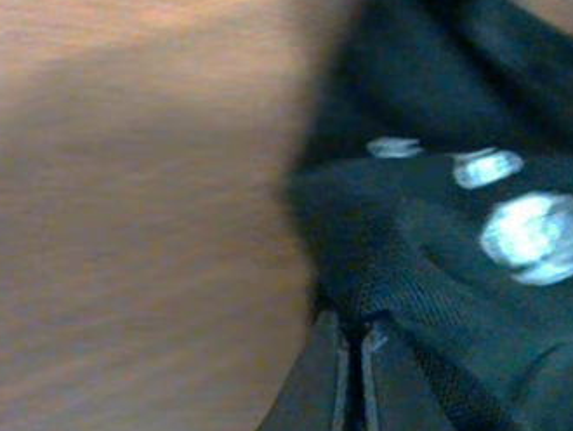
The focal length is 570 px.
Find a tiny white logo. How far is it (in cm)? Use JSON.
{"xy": [540, 233], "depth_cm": 16.5}
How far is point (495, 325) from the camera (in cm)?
15.5
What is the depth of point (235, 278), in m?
0.169
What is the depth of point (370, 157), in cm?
17.1
